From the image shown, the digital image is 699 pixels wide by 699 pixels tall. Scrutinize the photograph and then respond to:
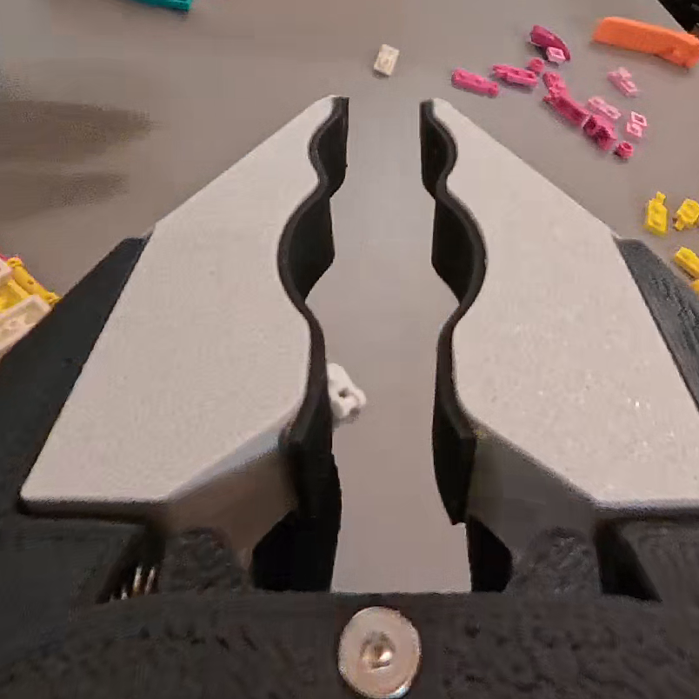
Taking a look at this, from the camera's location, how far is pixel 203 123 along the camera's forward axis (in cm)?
23.1

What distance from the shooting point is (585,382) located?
0.077m

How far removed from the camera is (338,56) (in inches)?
10.89

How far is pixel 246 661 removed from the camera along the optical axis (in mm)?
58

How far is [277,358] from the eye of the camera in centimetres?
8.1

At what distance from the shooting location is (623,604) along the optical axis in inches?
2.31
